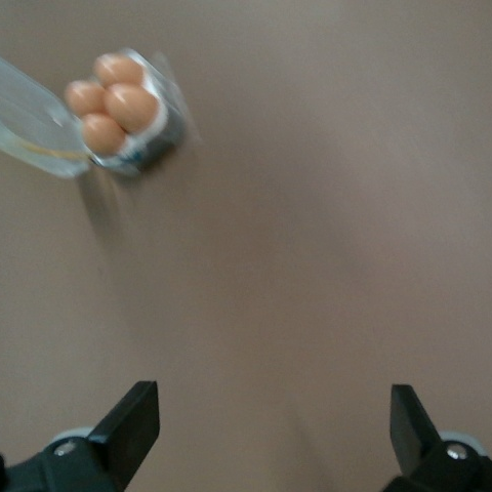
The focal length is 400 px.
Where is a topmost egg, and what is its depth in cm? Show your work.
Position in the image: (113, 69)
Endpoints: (93, 70), (142, 70)
Span in the image = 142 - 93 = 49 px
True span ~ 4.7 cm
Distance = focal length * true span / span in the image = 400 * 4.7 / 49 = 38.4 cm
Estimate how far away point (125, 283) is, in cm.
40.7
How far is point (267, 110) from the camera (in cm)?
38.0
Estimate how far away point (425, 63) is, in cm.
33.2
